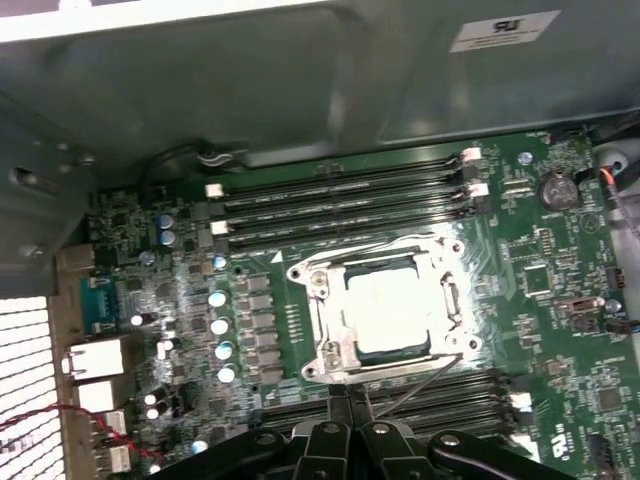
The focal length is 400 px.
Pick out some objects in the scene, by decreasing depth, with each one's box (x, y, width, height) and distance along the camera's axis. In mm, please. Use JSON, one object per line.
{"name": "black RAM slot", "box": [227, 184, 236, 42], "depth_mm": 228}
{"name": "black RAM slot", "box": [229, 207, 246, 46], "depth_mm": 227}
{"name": "green computer motherboard", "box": [82, 132, 558, 347], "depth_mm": 221}
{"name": "silver cylindrical capacitor", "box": [157, 214, 17, 16], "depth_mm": 218}
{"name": "silver cylindrical capacitor", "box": [159, 230, 18, 17], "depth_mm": 217}
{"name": "silver cylindrical capacitor", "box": [208, 290, 19, 18], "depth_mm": 216}
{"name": "silver cylindrical capacitor", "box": [214, 341, 19, 19], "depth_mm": 213}
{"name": "silver cylindrical capacitor", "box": [217, 364, 20, 20], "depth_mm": 212}
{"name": "silver cylindrical capacitor", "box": [144, 386, 24, 20], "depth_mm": 210}
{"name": "silver cylindrical capacitor", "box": [130, 313, 27, 14], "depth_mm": 208}
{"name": "silver cylindrical capacitor", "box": [162, 337, 19, 15], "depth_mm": 208}
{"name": "silver cylindrical capacitor", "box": [146, 402, 23, 18], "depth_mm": 206}
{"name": "black cable", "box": [138, 141, 70, 61], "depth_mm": 199}

